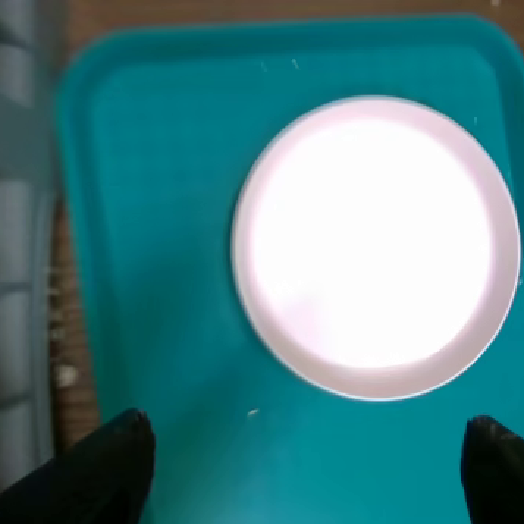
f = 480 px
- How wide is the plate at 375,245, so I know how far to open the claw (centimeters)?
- Best guess: 18.4 centimeters.
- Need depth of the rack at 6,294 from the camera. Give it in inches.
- Somewhere near 8.7 inches.
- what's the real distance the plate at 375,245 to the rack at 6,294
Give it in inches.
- roughly 8.0 inches
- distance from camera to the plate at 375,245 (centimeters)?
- The plate at 375,245 sits about 30.6 centimeters away.
